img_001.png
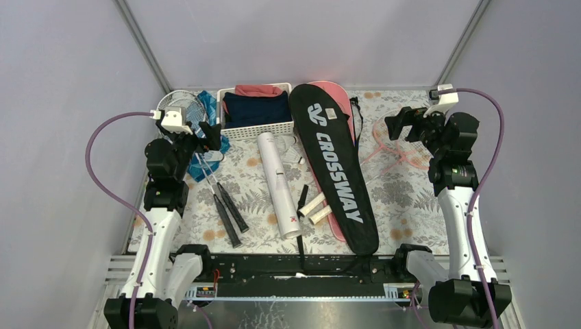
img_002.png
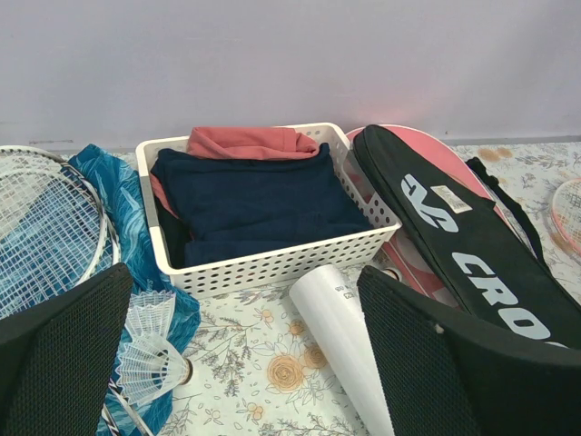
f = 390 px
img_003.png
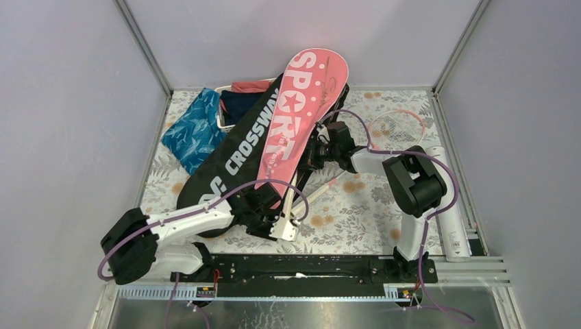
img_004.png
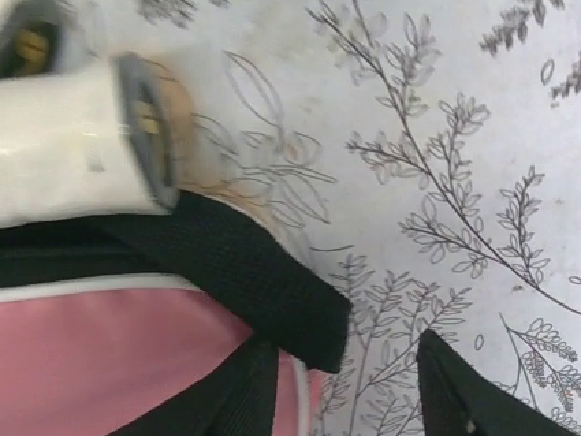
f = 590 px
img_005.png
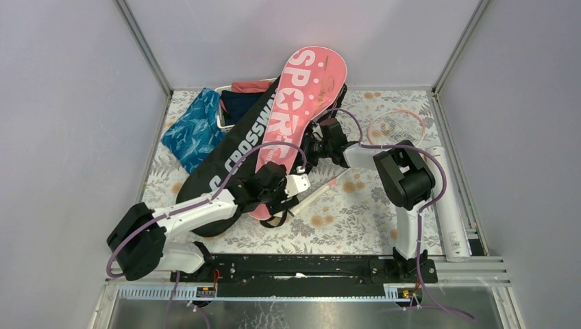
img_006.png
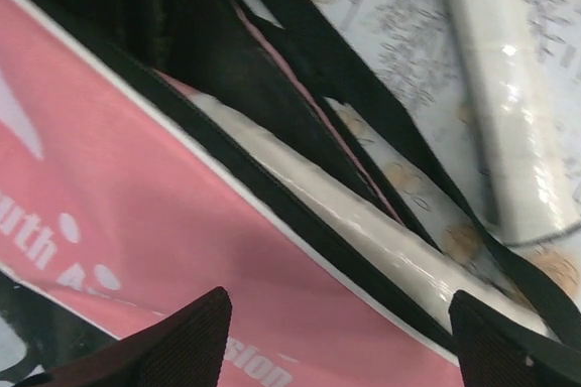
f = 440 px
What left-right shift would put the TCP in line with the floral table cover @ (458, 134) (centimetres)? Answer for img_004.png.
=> Lining my fingers up with the floral table cover @ (458, 134) takes a sideways move of 2.7 cm right.
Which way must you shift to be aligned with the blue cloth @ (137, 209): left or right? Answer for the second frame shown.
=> The side of the gripper that the blue cloth @ (137, 209) is on is the left.
